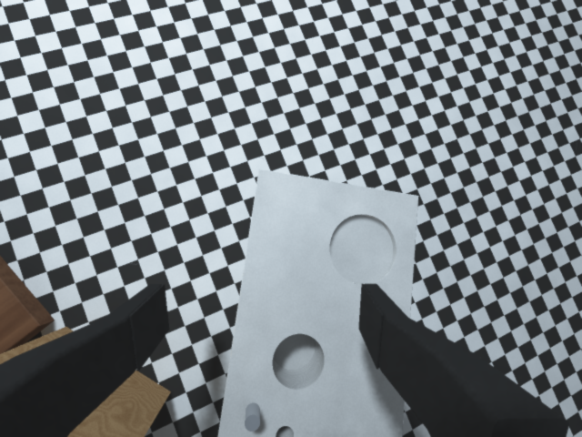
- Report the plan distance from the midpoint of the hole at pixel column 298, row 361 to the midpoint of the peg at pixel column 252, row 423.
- 34 mm
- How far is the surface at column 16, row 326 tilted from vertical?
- 90°
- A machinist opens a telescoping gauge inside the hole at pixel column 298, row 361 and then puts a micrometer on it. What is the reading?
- 29 mm
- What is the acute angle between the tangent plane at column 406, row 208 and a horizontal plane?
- 0°
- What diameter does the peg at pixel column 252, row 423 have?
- 8 mm
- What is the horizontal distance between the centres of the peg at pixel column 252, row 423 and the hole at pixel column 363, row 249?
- 106 mm
